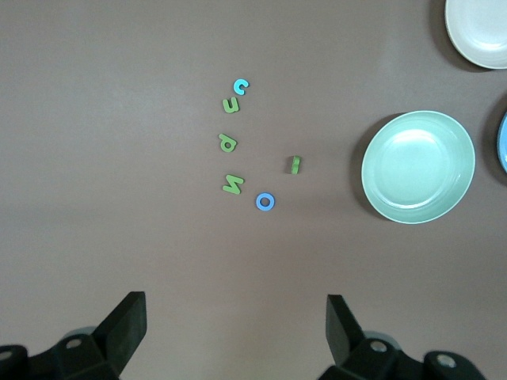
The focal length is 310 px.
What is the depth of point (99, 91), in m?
0.518
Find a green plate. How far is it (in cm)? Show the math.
Position in the image: (420, 158)
Edge pixels: (376, 209), (460, 125)
Span in the image = √((460 - 376)² + (209 - 125)²) = 119 px
Real span ≈ 19.7 cm
Distance = focal length × real span / span in the image = 310 × 19.7 / 119 = 51.3 cm
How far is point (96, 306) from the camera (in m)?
0.604
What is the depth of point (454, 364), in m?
0.093
